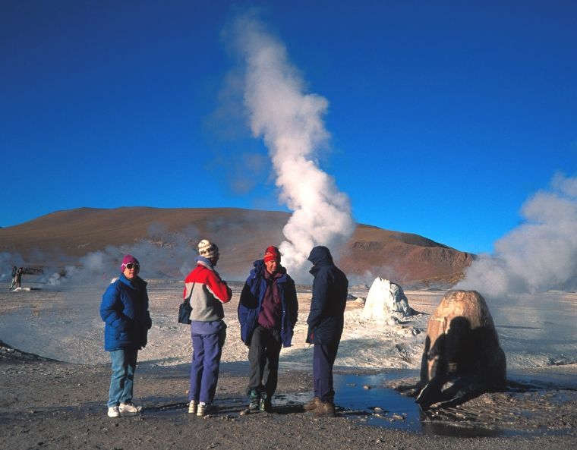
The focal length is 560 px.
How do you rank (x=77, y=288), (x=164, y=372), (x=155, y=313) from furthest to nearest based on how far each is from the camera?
(x=77, y=288), (x=155, y=313), (x=164, y=372)

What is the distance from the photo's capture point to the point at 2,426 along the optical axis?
5.47m

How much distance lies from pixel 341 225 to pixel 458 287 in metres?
13.7

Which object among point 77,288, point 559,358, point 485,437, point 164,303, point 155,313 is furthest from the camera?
point 77,288

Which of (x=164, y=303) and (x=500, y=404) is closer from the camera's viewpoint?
(x=500, y=404)

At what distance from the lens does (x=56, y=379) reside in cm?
810

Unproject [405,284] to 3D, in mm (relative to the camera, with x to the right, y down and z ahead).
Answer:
(14486, 7407, 69625)

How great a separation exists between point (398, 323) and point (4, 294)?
24945mm

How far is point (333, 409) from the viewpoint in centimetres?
599

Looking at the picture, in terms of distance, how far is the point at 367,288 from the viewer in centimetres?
5431

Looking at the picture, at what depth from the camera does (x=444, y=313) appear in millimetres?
7645

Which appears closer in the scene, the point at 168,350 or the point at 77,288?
the point at 168,350

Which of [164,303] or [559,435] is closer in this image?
[559,435]

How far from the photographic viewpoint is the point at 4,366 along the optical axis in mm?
9273

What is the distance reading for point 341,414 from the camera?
610 centimetres

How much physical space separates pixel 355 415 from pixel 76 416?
2942mm

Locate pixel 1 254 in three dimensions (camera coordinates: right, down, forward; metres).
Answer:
(-37.02, 3.81, 72.62)

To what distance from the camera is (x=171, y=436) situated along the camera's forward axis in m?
5.10

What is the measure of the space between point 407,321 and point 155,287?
2972cm

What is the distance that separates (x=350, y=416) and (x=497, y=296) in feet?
136

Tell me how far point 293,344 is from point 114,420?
8472 millimetres

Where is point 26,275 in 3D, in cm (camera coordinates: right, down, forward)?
(-2929, 561, 6312)

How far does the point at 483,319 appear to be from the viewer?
7.50 m
